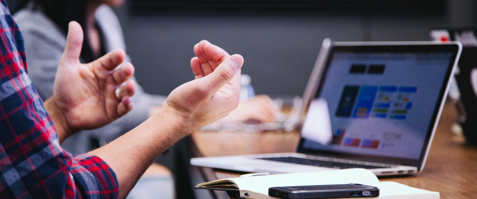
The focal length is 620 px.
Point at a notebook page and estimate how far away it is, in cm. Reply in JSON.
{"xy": [307, 180], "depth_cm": 84.1}
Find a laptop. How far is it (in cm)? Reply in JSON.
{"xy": [364, 109], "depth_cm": 109.4}
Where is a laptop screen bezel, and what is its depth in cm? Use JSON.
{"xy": [387, 49], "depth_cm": 111.1}
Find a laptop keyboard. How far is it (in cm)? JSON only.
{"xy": [320, 163], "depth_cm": 103.4}
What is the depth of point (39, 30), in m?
1.543
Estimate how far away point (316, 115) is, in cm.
117.9
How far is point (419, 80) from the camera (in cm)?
104.5
